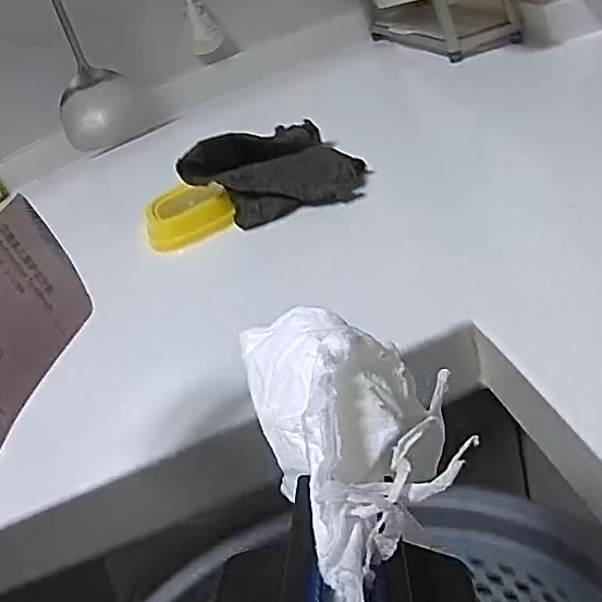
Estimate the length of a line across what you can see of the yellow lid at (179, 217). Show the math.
Actual size ≈ 5.7 cm
Opposite edges: (147, 233), (226, 195)
Apparent size = sqrt((226 - 147)^2 + (233 - 195)^2) = 88 px
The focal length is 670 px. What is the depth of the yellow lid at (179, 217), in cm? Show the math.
Distance = focal length * actual size / apparent size = 670 * 5.7 / 88 = 43.4 cm
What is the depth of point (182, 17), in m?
0.692
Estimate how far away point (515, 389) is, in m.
0.251
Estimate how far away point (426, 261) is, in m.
0.317
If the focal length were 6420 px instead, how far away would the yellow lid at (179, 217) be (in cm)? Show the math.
Distance = focal length * actual size / apparent size = 6420 * 5.7 / 88 = 415.8 cm
